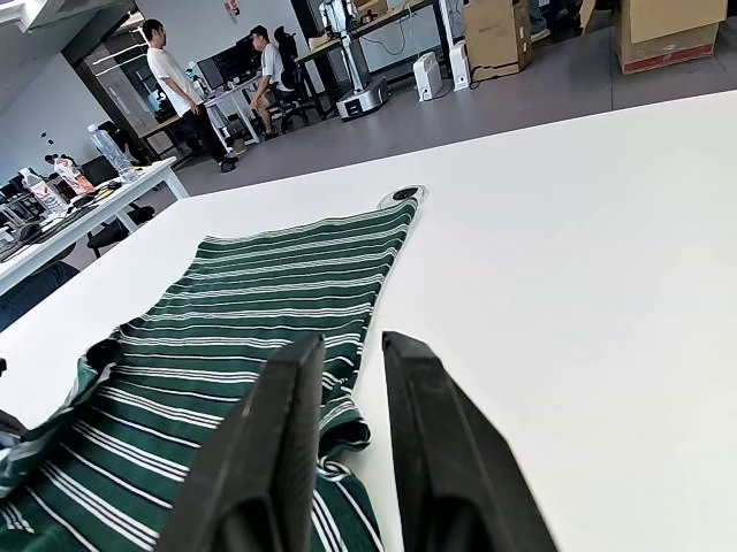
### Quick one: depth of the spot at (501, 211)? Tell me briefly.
The spot at (501, 211) has a depth from the camera of 33.4 cm.

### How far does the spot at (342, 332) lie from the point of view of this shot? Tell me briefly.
The camera sees the spot at (342, 332) at a depth of 28.1 cm.

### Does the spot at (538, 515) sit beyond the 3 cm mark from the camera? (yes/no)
Yes.

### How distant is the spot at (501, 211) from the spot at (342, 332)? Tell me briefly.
The straight-line distance between the spot at (342, 332) and the spot at (501, 211) is 19.3 cm.

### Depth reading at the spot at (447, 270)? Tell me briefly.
The camera is separated from the spot at (447, 270) by 30.0 cm.

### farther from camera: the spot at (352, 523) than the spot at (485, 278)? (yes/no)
No.

